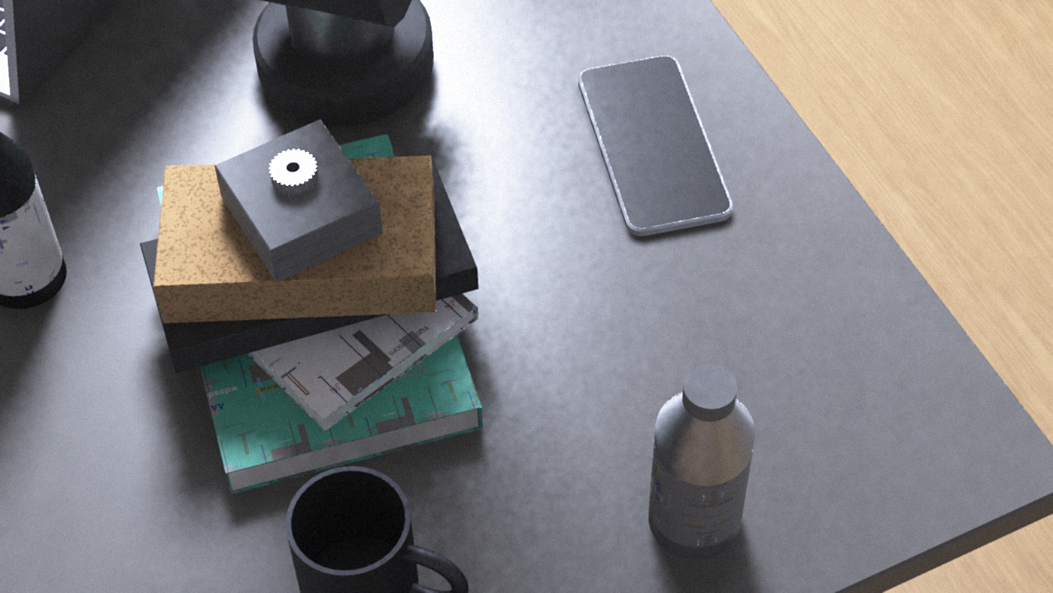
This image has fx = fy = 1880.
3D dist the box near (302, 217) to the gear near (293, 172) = 3 cm
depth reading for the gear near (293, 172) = 115 cm
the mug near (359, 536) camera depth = 115 cm
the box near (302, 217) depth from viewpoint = 114 cm
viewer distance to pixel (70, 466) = 119 cm
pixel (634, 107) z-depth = 136 cm
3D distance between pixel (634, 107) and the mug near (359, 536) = 39 cm
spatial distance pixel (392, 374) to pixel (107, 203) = 27 cm
